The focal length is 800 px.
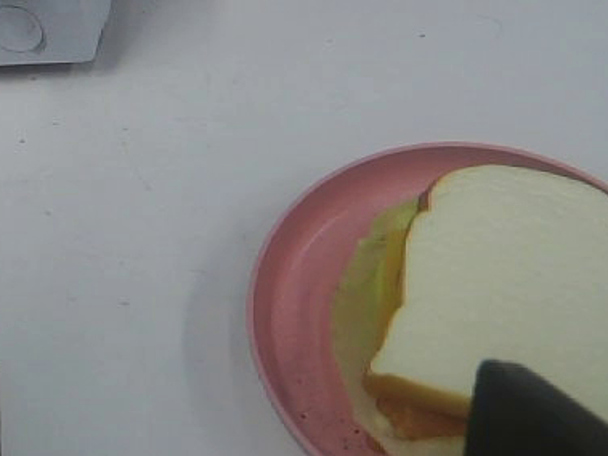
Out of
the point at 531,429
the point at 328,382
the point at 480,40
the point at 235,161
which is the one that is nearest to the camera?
the point at 531,429

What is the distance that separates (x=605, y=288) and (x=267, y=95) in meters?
0.24

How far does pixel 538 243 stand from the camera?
375 mm

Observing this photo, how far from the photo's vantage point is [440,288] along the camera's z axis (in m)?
0.36

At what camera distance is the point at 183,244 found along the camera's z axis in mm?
442

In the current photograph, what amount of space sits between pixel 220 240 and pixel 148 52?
0.17 m

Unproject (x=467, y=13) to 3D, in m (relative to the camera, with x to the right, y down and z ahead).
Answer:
(0.112, -0.147, 0.563)

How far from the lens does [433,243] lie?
375 millimetres

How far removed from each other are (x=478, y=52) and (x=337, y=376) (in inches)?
10.23

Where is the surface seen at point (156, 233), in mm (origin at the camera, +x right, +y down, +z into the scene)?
(-83, 3, 447)

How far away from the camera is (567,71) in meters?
0.53

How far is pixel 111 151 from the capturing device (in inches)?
19.10

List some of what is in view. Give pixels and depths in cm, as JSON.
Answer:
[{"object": "sandwich", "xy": [522, 291], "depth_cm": 35.9}, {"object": "round pink plate", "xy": [284, 278], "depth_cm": 41.2}]

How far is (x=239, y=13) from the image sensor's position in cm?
56.8

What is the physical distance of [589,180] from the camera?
447mm

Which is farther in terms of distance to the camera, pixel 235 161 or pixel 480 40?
pixel 480 40

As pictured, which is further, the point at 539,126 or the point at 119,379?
the point at 539,126

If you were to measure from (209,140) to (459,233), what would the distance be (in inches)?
7.13
